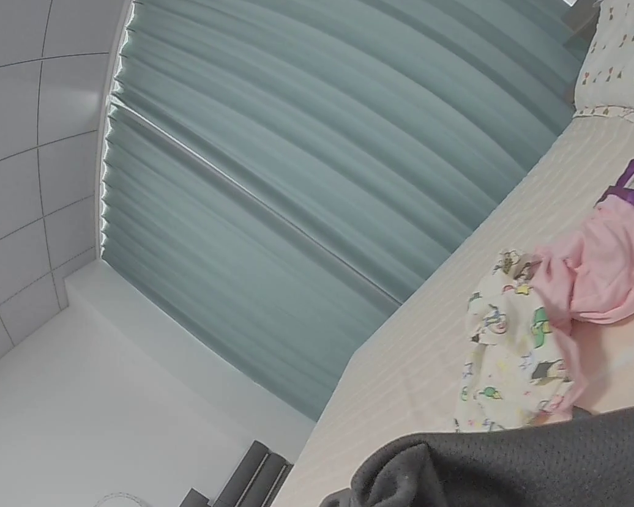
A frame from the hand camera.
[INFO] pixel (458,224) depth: 1.53 m
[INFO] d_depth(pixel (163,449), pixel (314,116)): 0.60 m
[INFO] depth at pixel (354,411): 0.94 m
